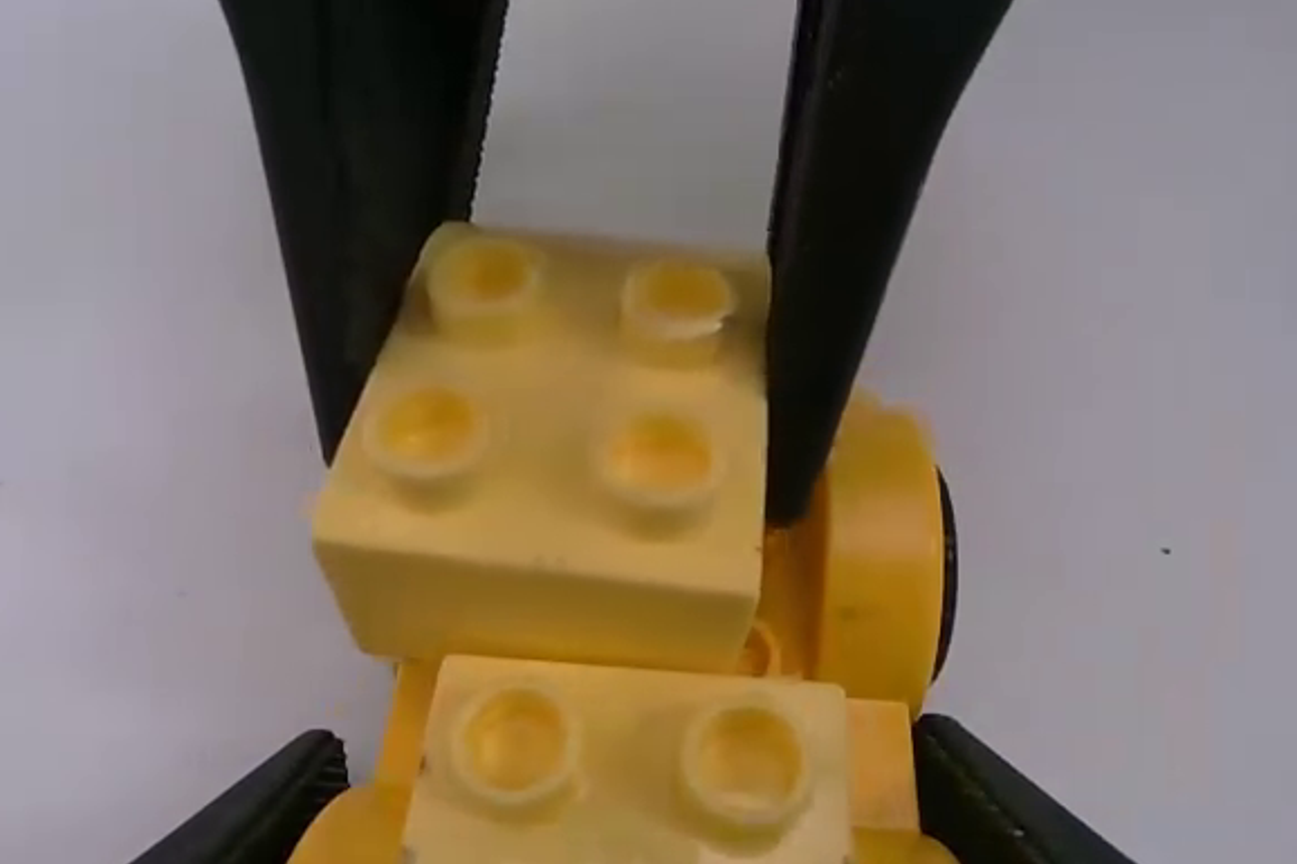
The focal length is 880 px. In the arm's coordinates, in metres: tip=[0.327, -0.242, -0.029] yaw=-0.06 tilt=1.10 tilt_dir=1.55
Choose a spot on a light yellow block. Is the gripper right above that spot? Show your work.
Light yellow block: at (622, 817)
Going straight down, the gripper lands at: (622, 773)
Gap right in the picture: about 0.003 m
Gap up in the picture: about -0.013 m
Picture right, in the arm's axes = (cos(yaw), sin(yaw)) = (cos(-0.06), sin(-0.06)) = (0.998, -0.060)
Picture up, in the arm's axes = (-sin(yaw), cos(yaw)) = (0.060, 0.998)
Move = gap right * picture right + gap up * picture up = 0.003 * (0.998, -0.060) + (-0.013) * (0.060, 0.998) = (0.002, -0.013) m
New position = tip + move = (0.327, -0.242) + (0.002, -0.013) = (0.329, -0.255) m
Length of the move = sqrt(0.002^2 + (-0.013)^2) = 0.013 m
Lined up (within 0.02 m)? 0.013 < 0.02, so yes
